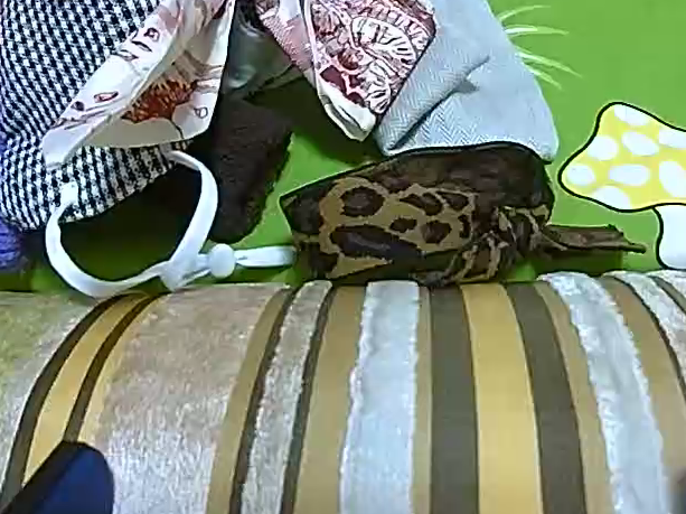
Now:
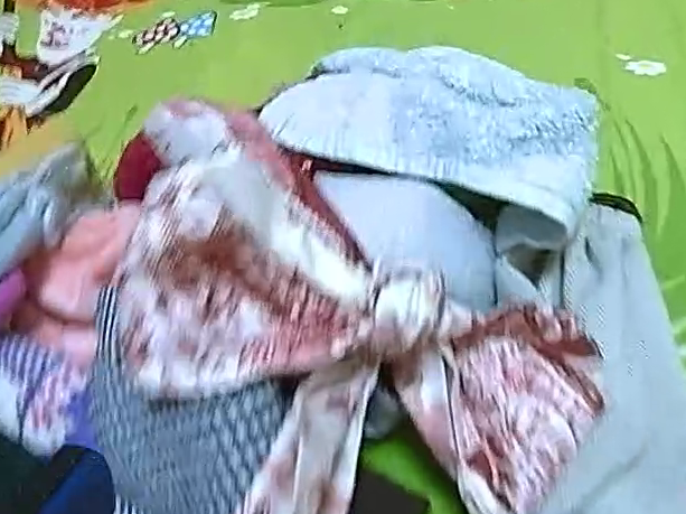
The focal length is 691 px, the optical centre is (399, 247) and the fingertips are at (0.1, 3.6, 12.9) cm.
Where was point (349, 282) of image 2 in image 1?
out of view
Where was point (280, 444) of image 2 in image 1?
[167, 1]
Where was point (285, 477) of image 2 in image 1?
[172, 19]
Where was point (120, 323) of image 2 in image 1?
out of view
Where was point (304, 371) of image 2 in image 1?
out of view
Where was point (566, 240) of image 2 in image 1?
out of view
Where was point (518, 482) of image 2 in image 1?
[368, 80]
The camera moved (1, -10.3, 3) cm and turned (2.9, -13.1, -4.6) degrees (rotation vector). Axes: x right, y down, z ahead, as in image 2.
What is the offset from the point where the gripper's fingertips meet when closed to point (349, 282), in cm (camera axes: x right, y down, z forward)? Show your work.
Same point in image 1: out of view, so can't triangulate
Depth by eye ≈ 15.7 cm
Right of the camera = (x - centre x) * depth / focal length = (349 - 399) * 15.7 / 691 = -1.1 cm
Down from the camera = (y - centre y) * depth / focal length = (282 - 247) * 15.7 / 691 = 0.8 cm
From the fingertips = (right, down, depth) - fingertips = (-1.1, 0.8, 15.7) - (0.1, 3.6, 12.9) = (-1.2, -2.8, 2.8) cm
Would closing now pinch that exact spot? no
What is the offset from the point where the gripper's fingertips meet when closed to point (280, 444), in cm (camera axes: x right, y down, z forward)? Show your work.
Same point in image 1: (167, 1)
Lens distortion: too large to triangulate
Depth by eye ≈ 14.7 cm
Right of the camera ≈ -2.6 cm
Down from the camera ≈ 4.4 cm
From the fingertips = (right, down, depth) - fingertips = (-2.6, 4.4, 14.7) - (0.1, 3.6, 12.9) = (-2.7, 0.8, 1.8) cm
Would closing now pinch that exact spot? no
